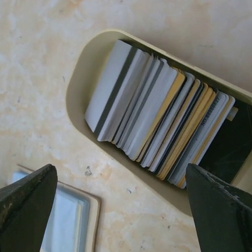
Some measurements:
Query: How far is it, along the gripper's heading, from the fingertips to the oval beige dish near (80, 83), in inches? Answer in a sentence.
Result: The oval beige dish near (80, 83) lies ahead of the gripper tips, along the gripper axis, by 4.5 inches.
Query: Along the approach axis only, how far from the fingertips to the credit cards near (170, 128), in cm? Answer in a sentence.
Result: Along where the gripper points, the separation between its tips and the credit cards near (170, 128) is 5.1 centimetres.
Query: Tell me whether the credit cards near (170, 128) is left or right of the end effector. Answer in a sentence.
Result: With respect to the fingers, the credit cards near (170, 128) is located on the right.
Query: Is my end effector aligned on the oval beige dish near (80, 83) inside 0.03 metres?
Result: no
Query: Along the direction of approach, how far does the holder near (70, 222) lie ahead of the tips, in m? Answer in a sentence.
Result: The axial distance from the jaws to the holder near (70, 222) is 0.025 metres.
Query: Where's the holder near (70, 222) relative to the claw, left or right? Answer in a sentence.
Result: Measured against the claw, the holder near (70, 222) lies left.
